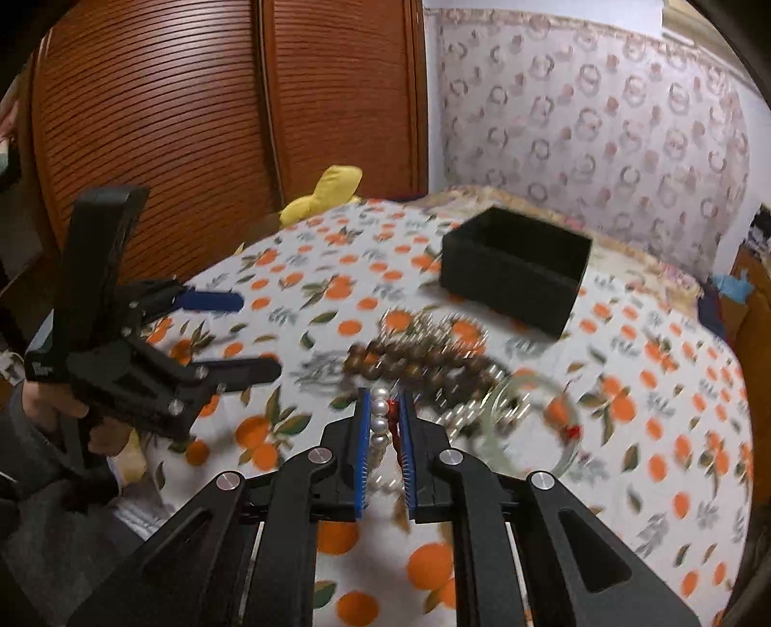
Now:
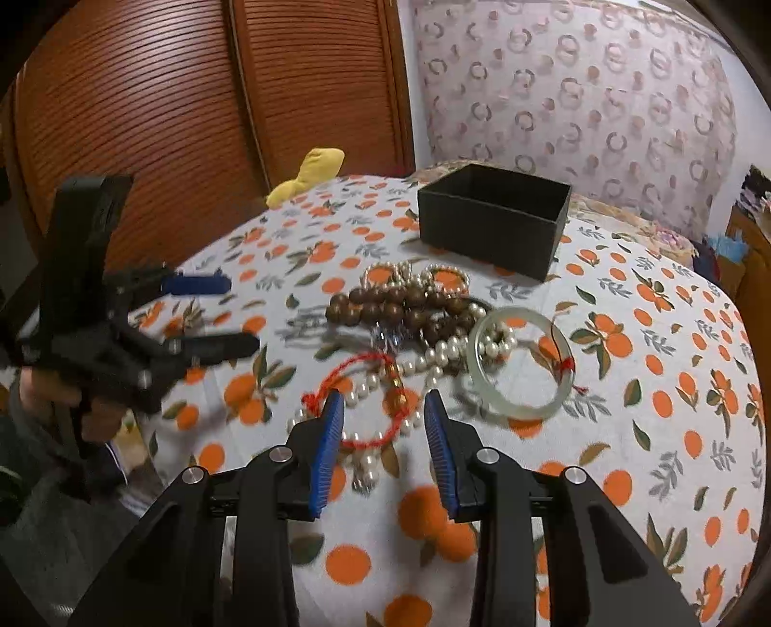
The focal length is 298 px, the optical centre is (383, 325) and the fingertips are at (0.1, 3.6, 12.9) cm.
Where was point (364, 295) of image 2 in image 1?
[383, 348]
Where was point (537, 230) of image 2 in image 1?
[558, 289]
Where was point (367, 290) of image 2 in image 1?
[387, 344]
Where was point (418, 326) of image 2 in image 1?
[437, 387]
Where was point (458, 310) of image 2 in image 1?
[475, 370]
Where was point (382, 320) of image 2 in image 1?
[402, 377]
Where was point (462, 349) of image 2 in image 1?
[478, 414]
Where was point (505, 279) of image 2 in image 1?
[521, 334]
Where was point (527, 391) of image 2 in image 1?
[534, 455]
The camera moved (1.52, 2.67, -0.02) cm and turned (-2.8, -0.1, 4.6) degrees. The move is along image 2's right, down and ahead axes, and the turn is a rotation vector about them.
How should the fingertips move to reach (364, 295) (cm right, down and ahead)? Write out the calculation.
Same point in image 1: (383, 348)
Lens distortion: small
With the camera's turn undone = (383, 348) rotated by (2.8, 0.1, -4.6) degrees = (385, 333)
Shift in y = 333 - 295 = 38 px
Pixels from centre = 333 - 325 = 8 px
Depth = (focal length * move down - pixels from centre * move ahead) / shift = (298 * 2.67 - 8 * (-0.02)) / 38 = (795.66 - (-0.16)) / 38 = 795.82 / 38 = 20.9 cm
Right of the camera = (x - centre x) * depth / focal length = (364 - 383) * 20.9 / 298 = -1.3 cm
Down from the camera = (y - centre y) * depth / focal length = (295 - 325) * 20.9 / 298 = -2.1 cm
From the fingertips = (right, down, depth) - fingertips = (-1.3, -2.1, 20.9) - (0.1, 3.6, 12.9) = (-1.4, -5.7, 8.0) cm
Between the fingers? no
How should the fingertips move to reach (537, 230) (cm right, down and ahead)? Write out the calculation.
Same point in image 1: (558, 289)
Lens distortion: too large to triangulate
Depth by eye ≈ 20.1 cm
Right of the camera ≈ 12.0 cm
Down from the camera ≈ -7.4 cm
From the fingertips = (right, down, depth) - fingertips = (12.0, -7.4, 20.1) - (0.1, 3.6, 12.9) = (11.9, -11.0, 7.2) cm
Between the fingers? no
